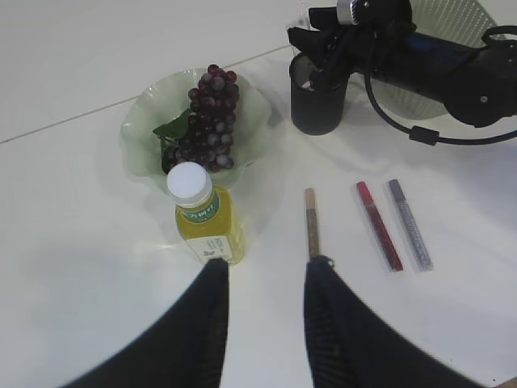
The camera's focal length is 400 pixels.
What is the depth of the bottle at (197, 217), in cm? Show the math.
True size ≈ 6.1 cm
Edge pixels: (177, 224), (232, 205)
Size in the image = √((232 - 177)² + (224 - 205)²) = 58 px
Distance from the camera = focal length × true size / size in the image = 400 × 6.1 / 58 = 42.1 cm
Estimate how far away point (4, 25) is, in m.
0.787
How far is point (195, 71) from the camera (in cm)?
61.9
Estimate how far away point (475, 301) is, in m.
0.487
